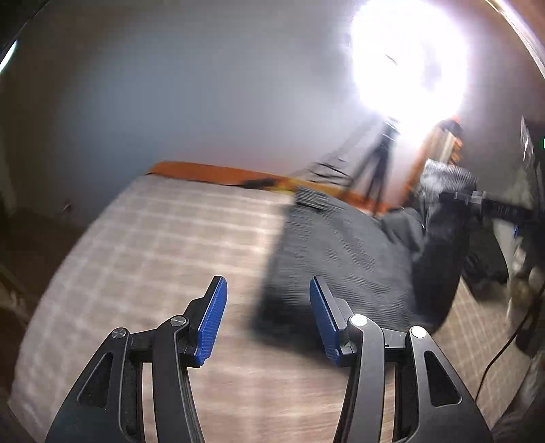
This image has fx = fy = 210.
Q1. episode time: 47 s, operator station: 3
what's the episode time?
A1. 47 s

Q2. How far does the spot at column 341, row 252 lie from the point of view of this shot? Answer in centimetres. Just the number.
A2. 27.1

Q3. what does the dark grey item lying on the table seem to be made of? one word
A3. Fabric

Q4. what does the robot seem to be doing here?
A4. It looks like it's handling or folding a dark garment on a table.

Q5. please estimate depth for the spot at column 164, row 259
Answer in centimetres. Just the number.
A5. 22.4

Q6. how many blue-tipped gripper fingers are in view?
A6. There are two blue-tipped fingers.

